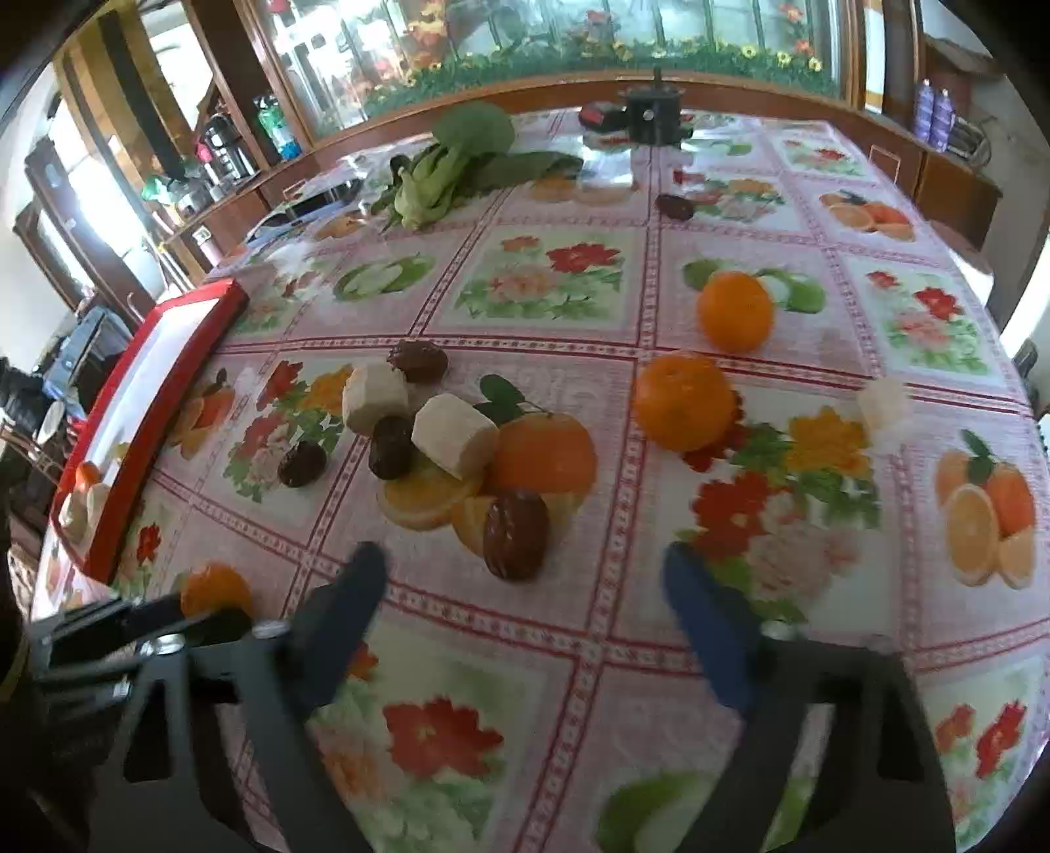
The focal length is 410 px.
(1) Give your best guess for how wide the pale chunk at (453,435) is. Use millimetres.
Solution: Something like 34 millimetres.
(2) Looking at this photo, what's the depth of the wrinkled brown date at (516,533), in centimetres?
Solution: 12 centimetres, roughly.
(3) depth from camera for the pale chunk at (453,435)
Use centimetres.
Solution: Looks like 14 centimetres.
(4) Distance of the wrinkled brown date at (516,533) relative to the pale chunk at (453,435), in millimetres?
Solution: Somewhere around 42 millimetres.
